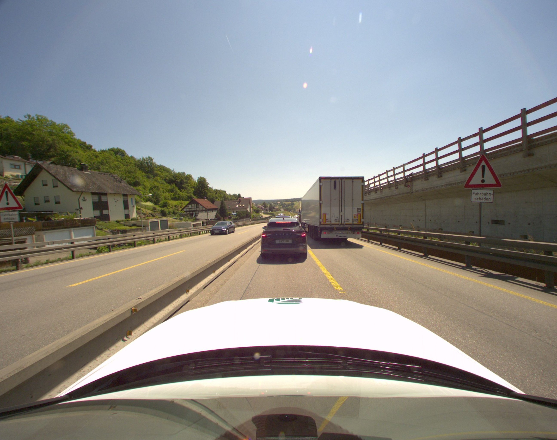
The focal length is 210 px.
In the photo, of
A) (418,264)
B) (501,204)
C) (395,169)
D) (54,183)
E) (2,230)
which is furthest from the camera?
(54,183)

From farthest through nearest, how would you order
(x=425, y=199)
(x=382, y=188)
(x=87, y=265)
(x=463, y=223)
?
(x=382, y=188)
(x=425, y=199)
(x=463, y=223)
(x=87, y=265)

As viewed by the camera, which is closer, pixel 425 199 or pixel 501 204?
pixel 501 204

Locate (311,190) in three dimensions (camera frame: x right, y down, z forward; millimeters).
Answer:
(2233, -2163, 15940)

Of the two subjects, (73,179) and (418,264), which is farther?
(73,179)

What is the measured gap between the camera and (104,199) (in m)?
40.4

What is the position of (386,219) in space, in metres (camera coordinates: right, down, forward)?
(10.52, 0.07, 20.98)

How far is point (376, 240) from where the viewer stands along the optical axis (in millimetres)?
15085

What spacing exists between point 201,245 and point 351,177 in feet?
33.1

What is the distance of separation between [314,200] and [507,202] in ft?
31.0

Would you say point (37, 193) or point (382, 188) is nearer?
point (382, 188)

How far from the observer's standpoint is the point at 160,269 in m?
6.87

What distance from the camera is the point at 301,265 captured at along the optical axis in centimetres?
705

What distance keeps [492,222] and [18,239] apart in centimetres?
3657

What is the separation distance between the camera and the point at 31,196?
119ft

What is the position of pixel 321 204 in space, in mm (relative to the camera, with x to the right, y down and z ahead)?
(2205, -786, 11779)

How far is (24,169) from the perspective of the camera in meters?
50.6

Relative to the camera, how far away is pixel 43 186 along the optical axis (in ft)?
118

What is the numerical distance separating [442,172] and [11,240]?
115ft

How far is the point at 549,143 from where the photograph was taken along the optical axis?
7048 mm

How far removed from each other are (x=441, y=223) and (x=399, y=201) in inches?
185

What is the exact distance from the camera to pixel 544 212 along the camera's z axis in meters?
8.19

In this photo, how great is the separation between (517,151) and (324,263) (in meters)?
8.74
